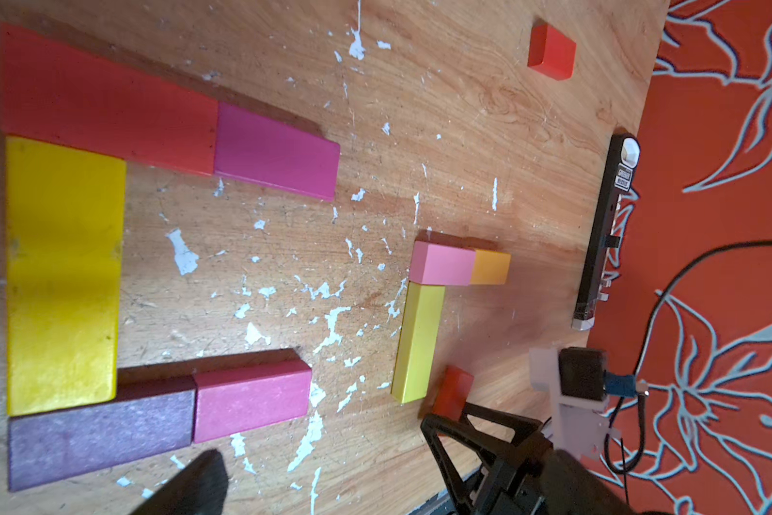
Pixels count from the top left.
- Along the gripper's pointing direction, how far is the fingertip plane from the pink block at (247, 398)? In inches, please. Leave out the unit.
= 2.5
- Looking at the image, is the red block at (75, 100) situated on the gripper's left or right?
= left
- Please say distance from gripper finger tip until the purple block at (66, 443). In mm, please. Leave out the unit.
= 125
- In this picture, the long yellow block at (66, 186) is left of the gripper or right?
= left
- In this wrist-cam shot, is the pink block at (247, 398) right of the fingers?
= No
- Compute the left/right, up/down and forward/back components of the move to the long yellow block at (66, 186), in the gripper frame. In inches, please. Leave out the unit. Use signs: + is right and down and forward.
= (-4.3, -2.6, 2.0)
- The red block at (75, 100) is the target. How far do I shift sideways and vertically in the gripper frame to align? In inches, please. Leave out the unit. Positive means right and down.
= (-4.0, -3.5)
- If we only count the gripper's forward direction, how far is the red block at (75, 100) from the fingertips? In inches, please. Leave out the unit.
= 2.3
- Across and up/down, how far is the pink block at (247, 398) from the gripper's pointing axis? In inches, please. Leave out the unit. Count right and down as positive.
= (-2.8, 1.5)
